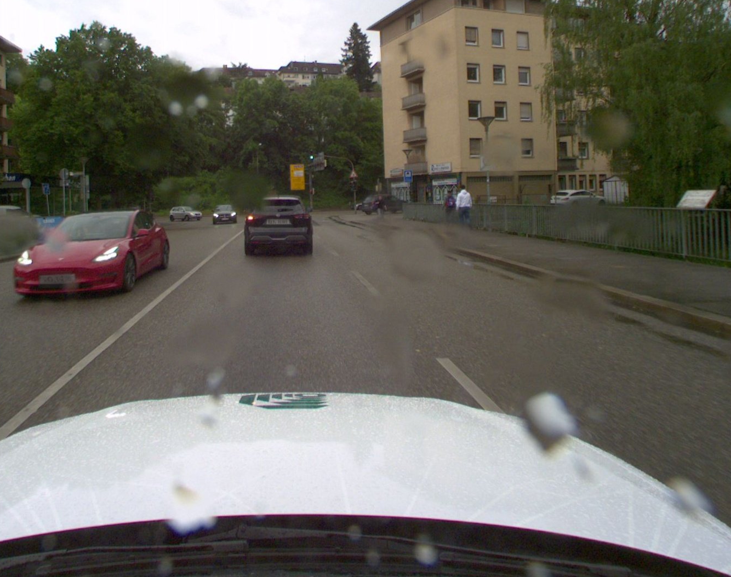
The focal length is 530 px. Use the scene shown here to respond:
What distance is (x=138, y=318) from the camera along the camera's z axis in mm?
6509

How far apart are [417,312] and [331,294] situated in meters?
1.60

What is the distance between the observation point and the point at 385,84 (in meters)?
48.6

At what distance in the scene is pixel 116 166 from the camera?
35791 mm

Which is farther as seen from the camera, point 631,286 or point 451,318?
point 631,286

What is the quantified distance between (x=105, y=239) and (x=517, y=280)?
727 centimetres

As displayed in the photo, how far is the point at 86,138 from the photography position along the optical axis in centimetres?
3467

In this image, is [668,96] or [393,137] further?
[393,137]

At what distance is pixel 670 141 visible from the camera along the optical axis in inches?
1067

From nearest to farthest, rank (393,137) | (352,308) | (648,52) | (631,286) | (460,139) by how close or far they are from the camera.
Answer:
1. (352,308)
2. (631,286)
3. (648,52)
4. (460,139)
5. (393,137)

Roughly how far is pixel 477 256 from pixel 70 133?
31.3 metres

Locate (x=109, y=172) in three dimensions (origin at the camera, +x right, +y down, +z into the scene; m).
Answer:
(-19.94, -8.67, 37.97)

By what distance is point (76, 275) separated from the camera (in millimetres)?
8141

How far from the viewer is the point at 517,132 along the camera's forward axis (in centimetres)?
4313

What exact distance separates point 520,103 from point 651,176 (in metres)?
13.7

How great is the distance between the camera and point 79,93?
32665 millimetres

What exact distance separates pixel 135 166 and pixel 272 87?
144ft

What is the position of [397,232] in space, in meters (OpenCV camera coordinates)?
(1.15, -2.26, 21.91)

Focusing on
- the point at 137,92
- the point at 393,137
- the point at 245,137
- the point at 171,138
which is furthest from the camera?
the point at 245,137

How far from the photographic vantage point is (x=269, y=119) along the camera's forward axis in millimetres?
70507

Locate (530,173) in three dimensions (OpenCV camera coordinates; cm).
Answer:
(1283, -926, 4432)

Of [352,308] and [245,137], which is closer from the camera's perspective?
[352,308]

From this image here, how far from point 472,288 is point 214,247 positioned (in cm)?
947
